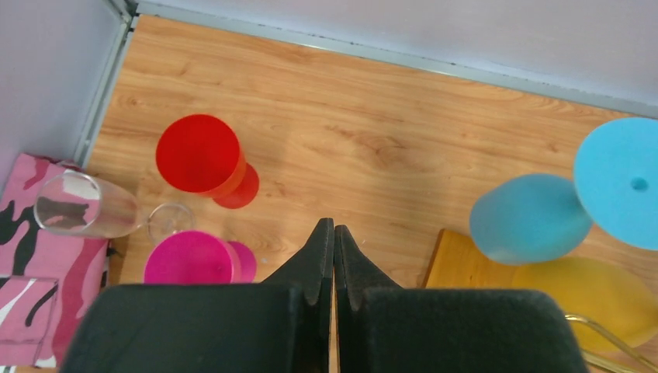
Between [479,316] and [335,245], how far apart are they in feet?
0.279

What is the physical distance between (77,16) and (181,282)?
440 millimetres

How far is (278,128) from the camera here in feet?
1.697

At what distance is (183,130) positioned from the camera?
34.9cm

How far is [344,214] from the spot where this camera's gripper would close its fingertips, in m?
0.348

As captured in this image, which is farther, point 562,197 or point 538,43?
point 538,43

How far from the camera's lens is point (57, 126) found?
0.489 m

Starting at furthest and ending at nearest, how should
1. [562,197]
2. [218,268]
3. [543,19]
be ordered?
1. [543,19]
2. [218,268]
3. [562,197]

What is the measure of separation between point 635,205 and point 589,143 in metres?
0.040

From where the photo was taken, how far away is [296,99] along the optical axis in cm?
52.9

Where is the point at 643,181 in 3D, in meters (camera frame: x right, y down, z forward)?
(0.169, -0.005, 0.181)

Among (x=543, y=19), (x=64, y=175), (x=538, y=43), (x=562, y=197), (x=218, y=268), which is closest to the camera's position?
(x=562, y=197)

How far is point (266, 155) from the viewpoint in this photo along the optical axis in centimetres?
50.8

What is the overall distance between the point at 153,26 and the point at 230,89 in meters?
0.173

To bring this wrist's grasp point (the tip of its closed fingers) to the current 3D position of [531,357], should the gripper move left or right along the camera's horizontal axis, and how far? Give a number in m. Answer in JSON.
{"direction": "right", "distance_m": 0.019}

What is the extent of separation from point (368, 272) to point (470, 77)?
0.563m

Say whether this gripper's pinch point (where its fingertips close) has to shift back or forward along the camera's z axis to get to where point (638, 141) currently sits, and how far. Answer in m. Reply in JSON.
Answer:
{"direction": "forward", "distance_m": 0.035}

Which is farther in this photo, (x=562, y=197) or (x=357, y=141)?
(x=357, y=141)

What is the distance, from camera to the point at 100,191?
27.7 centimetres

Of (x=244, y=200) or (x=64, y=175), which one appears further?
(x=244, y=200)

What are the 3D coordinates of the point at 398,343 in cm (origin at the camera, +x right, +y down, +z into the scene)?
(0.6, 1.4, 3.1)

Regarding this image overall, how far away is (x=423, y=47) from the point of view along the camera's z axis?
1.799ft

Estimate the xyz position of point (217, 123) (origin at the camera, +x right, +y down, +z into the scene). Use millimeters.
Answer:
(-122, -69, 347)

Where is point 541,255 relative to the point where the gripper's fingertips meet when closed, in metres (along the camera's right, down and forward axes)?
(0.160, 0.032, 0.107)

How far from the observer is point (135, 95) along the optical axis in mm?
515

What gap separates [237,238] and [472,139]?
394mm

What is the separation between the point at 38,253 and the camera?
400 millimetres
